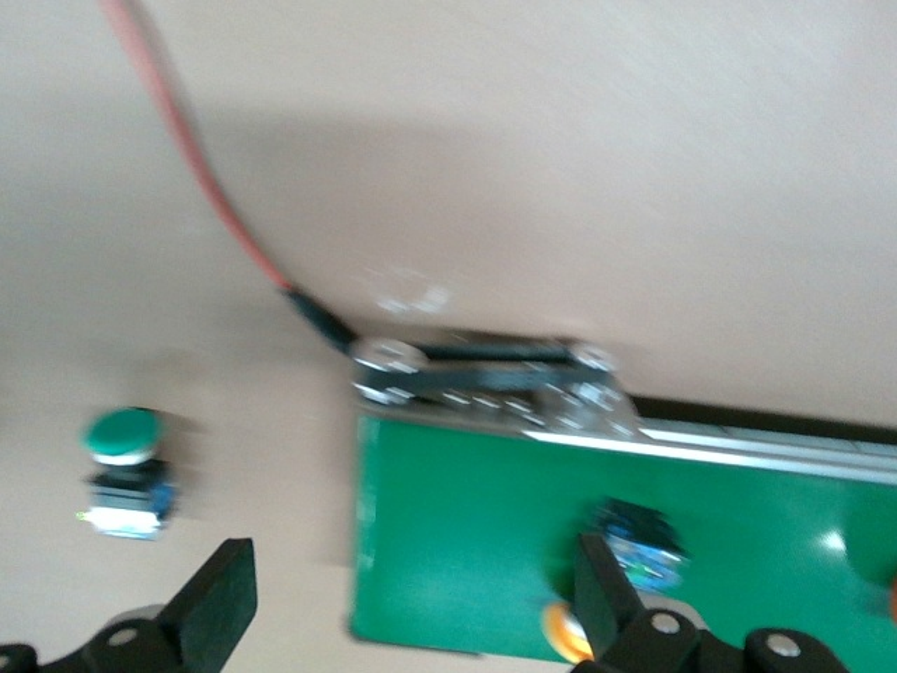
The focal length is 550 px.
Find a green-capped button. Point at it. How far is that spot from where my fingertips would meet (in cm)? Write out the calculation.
Where the fingertips would meet: pixel (418, 547), depth ≈ 16.4 cm
Green-capped button: pixel (124, 473), depth ≈ 31.7 cm
Ahead = object depth - fingertip depth = 31.7 - 16.4 = 15.3 cm
Right of the fingertips ≈ -18.3 cm
Down from the fingertips ≈ 1.5 cm
Total distance = sqrt(ahead^2 + right^2 + down^2) = sqrt(15.3^2 + (-18.3)^2 + 1.5^2) = 23.9 cm
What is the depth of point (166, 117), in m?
0.260
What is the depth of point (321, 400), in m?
0.324
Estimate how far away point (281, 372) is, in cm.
31.7
